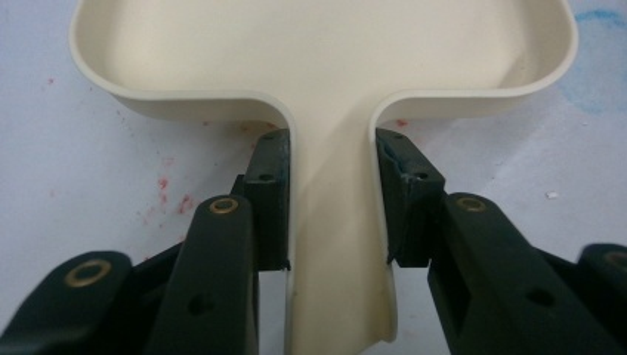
the dustpan at [326, 51]–the desk at [90, 148] distance ... 11 centimeters
the dustpan at [326, 51] distance from viewpoint ... 12 centimeters
Distance (the spot at [354, 303], the spot at [326, 225]) ... 2 centimeters
